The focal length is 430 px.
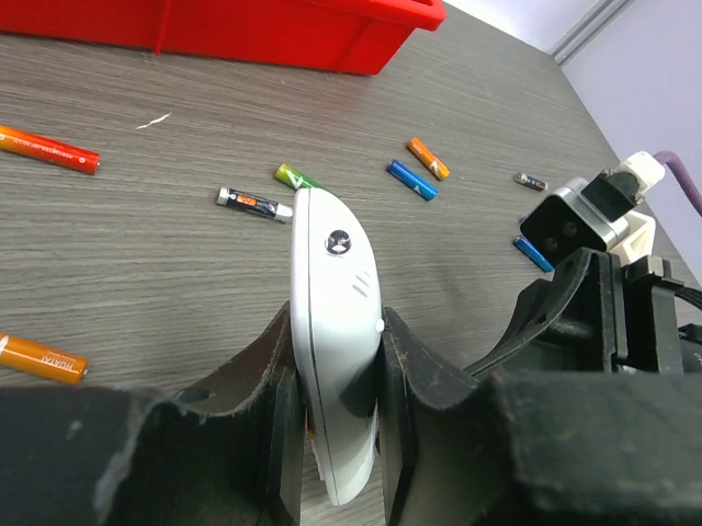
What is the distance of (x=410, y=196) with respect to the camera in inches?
13.08

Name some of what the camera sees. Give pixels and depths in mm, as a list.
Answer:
- remote control (329, 252): 88 mm

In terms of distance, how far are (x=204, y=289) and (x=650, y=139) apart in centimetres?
71.8

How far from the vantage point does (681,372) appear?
16.0 centimetres

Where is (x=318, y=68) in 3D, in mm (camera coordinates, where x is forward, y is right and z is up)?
(344, -27, 158)

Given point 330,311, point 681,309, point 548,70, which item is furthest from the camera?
point 548,70

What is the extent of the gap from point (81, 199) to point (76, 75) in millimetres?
82

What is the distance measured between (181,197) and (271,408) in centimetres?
17.4

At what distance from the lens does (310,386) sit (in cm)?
9.4

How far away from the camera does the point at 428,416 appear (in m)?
0.06

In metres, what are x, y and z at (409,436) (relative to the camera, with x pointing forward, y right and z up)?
(0.077, 0.010, -0.031)

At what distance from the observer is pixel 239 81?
293 millimetres

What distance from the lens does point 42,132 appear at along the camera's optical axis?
20.3 cm

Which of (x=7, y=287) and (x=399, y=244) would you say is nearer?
(x=7, y=287)

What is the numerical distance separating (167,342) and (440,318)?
16.9 cm

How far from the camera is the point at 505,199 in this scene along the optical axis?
0.41 m

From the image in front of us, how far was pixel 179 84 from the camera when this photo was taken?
0.26 m

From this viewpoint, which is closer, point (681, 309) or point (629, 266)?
point (629, 266)
